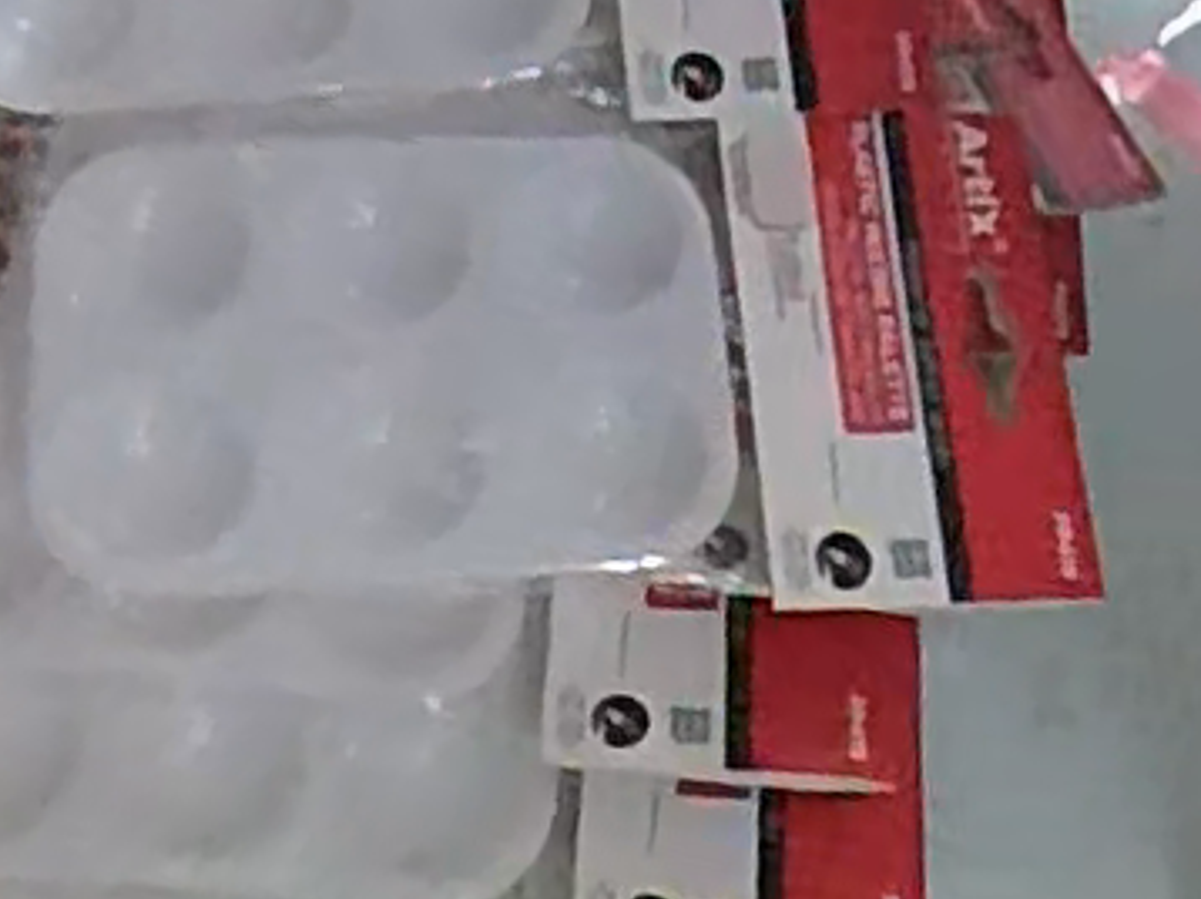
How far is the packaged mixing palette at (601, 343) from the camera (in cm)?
35.6
